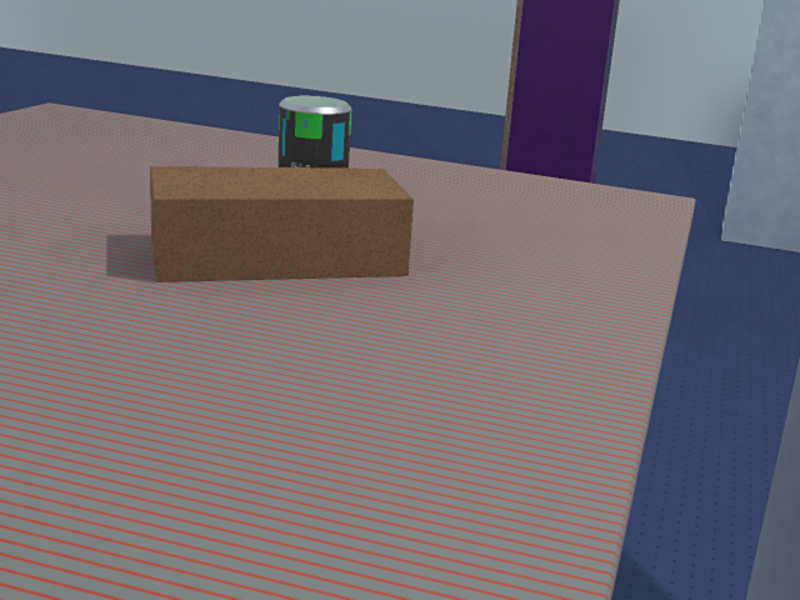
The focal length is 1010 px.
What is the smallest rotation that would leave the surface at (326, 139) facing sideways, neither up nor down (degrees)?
0°
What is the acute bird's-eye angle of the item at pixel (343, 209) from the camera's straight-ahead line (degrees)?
74°
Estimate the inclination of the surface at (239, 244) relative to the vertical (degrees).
0°
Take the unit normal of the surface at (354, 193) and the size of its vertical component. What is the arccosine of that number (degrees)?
1°
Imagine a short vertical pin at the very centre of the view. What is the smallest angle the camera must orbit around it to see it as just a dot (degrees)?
69°
